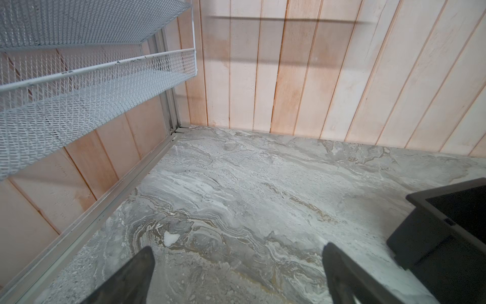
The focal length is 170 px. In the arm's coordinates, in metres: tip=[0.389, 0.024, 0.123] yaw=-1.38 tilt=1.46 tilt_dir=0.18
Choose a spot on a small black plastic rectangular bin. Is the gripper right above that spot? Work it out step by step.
Small black plastic rectangular bin: pixel (438, 245)
Where the gripper would land: below the image
Gap right in the image ≈ 0.196 m
Gap up in the image ≈ 0.041 m
Image right, in the arm's axes = (cos(yaw), sin(yaw)) = (cos(-1.38), sin(-1.38)) = (0.190, -0.982)
Image up, in the arm's axes = (-sin(yaw), cos(yaw)) = (0.982, 0.190)
Move = gap right · image right + gap up · image up = 0.196 · (0.190, -0.982) + 0.041 · (0.982, 0.190) = (0.078, -0.185) m
Goal = tip + move = (0.389, 0.024) + (0.078, -0.185) = (0.467, -0.161) m
Distance to move = √(0.078² + (-0.185)²) = 0.201 m
Lined up (within 0.02 m)? 0.201 ≥ 0.02, so no
